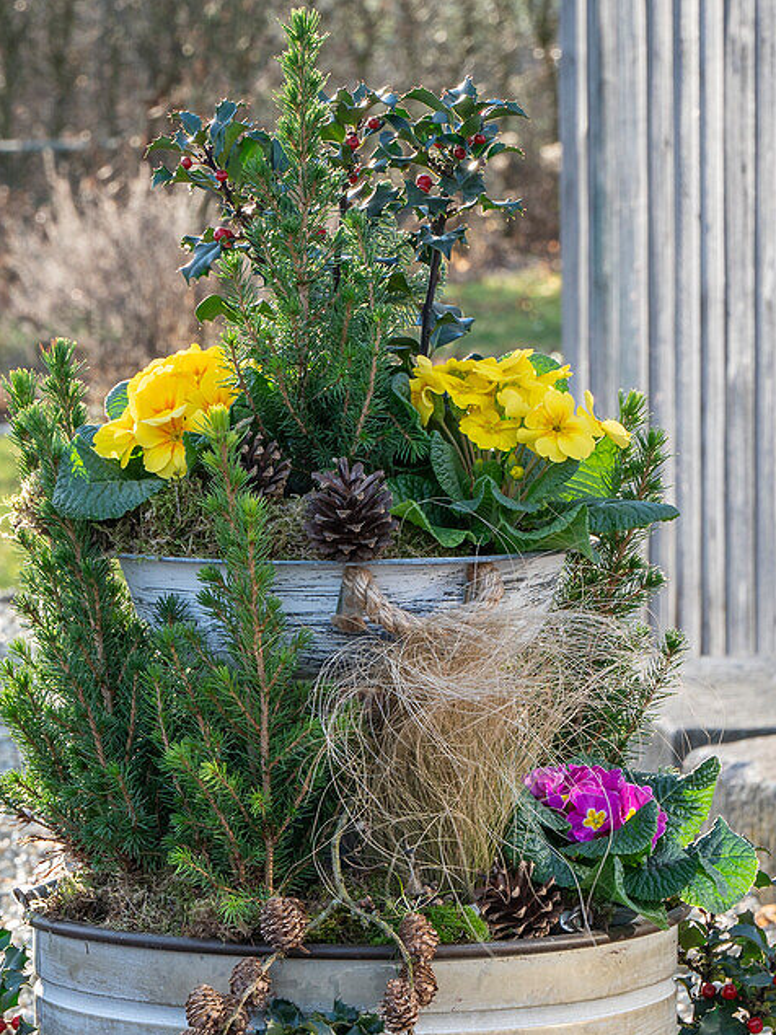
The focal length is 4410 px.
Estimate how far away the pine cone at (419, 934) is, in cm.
270.4
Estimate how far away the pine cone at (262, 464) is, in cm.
282.9
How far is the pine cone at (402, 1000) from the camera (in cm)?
269.1
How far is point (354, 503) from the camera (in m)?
2.757
